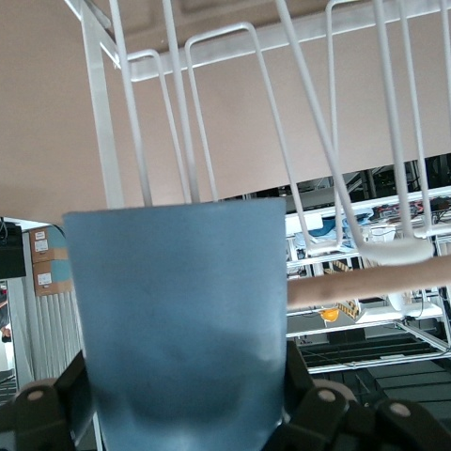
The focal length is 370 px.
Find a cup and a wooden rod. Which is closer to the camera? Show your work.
Cup: pixel (183, 301), depth ≈ 9.9 cm
Wooden rod: pixel (398, 274), depth ≈ 15.9 cm
Depths: 9.9 < 15.9
Closer: cup
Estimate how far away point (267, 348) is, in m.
0.114
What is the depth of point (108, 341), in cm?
10.9
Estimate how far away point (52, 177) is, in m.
0.492
